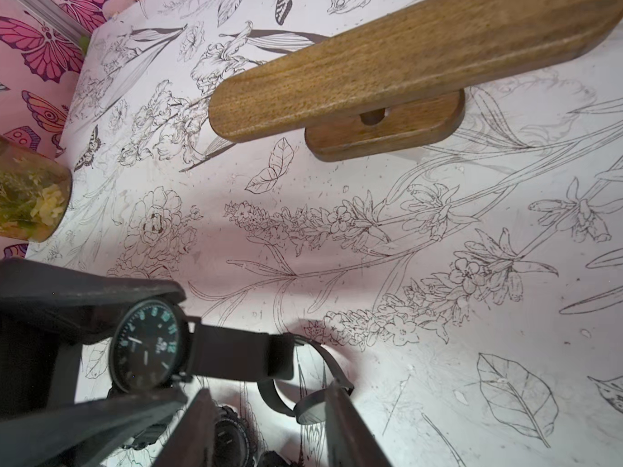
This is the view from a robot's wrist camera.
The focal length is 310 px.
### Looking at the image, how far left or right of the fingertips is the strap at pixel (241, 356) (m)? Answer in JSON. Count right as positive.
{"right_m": -0.013}

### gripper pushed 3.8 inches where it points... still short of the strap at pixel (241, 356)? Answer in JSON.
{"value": false}

